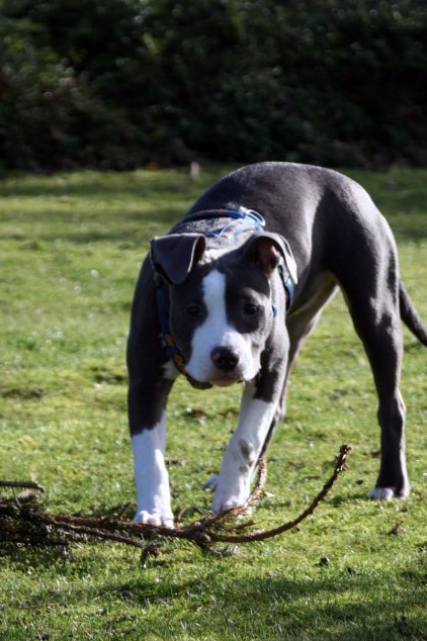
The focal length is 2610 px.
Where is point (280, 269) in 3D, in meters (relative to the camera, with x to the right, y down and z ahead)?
(0.31, -0.23, 11.89)

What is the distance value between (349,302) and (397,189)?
19718 millimetres

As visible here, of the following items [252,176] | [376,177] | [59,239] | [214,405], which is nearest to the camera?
[252,176]

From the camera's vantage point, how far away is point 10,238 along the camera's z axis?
2683 centimetres

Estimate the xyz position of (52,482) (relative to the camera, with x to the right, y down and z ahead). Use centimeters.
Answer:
(-84, 84, 1352)

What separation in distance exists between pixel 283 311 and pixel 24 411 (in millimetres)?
4706

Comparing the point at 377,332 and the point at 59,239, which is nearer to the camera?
the point at 377,332

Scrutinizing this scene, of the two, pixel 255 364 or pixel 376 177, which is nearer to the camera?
pixel 255 364

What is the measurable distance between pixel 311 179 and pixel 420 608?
3950mm

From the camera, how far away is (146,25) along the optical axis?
1438 inches

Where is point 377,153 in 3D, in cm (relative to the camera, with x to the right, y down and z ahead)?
(234, -238, 3724)

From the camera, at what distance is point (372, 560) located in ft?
36.3

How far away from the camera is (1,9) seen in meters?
35.1

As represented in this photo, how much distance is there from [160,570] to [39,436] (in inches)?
181

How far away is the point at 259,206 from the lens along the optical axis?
12650 mm

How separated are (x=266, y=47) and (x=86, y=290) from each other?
1417 centimetres

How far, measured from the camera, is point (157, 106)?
35.9m

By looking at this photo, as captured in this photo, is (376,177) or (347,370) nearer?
(347,370)

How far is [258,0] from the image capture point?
37.9m

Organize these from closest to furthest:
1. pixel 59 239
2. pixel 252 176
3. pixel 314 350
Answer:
pixel 252 176, pixel 314 350, pixel 59 239

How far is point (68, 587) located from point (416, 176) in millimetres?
24938

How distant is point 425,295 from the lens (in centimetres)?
2375

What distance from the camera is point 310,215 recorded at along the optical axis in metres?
12.9
